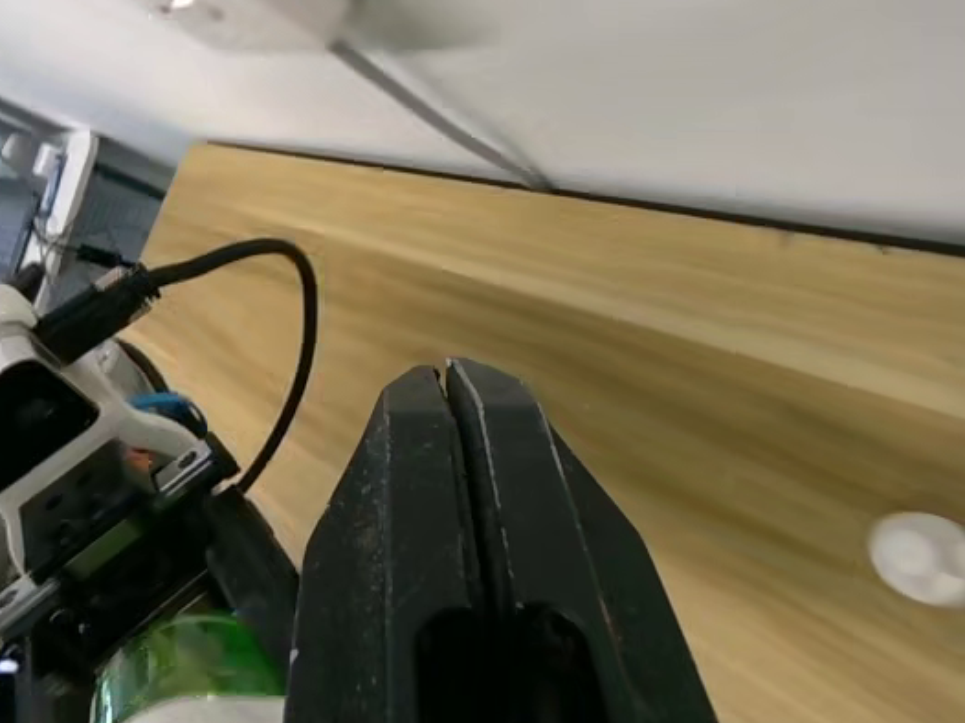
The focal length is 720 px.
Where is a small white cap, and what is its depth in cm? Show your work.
Pixel: (920, 551)
Edges: (920, 514), (920, 600)
Span in pixels = 600 − 514 = 86 px
Real span ≈ 2.8 cm
Distance = focal length × real span / span in pixels = 720 × 2.8 / 86 = 23.4 cm
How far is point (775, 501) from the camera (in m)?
0.27
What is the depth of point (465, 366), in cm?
9.3
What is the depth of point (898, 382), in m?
0.26
